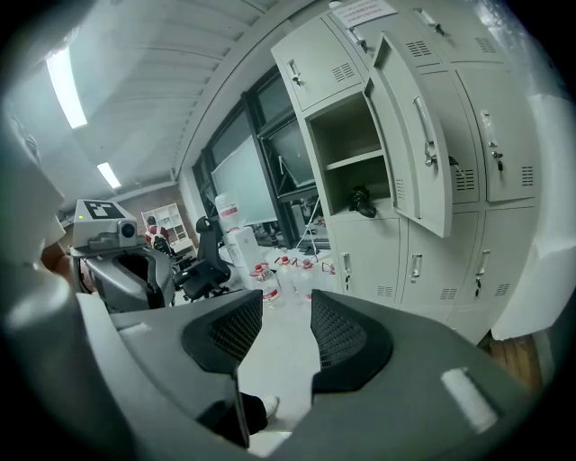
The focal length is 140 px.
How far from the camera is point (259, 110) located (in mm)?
1435

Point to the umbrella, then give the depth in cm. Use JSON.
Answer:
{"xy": [363, 200], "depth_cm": 46.8}

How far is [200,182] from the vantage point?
3.01 meters

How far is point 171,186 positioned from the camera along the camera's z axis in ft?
10.66

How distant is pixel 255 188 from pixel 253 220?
1.724 feet

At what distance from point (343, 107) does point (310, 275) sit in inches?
42.90

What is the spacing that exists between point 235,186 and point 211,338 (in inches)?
93.85

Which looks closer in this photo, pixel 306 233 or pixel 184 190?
pixel 306 233

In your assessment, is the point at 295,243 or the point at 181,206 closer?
the point at 295,243

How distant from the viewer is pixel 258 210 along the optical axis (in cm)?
196.9

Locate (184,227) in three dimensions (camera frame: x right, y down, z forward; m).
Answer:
(-3.057, 0.005, 3.449)

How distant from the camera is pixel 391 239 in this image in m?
0.43

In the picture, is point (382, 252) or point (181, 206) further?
point (181, 206)

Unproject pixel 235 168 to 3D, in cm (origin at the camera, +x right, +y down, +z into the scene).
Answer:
(-86.2, -94.6, 202.2)

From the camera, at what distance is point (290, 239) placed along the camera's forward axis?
5.750 ft

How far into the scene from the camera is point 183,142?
212.4cm

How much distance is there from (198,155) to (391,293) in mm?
3859

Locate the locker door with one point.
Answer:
[414, 134]

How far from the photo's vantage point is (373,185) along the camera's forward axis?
2.392 feet
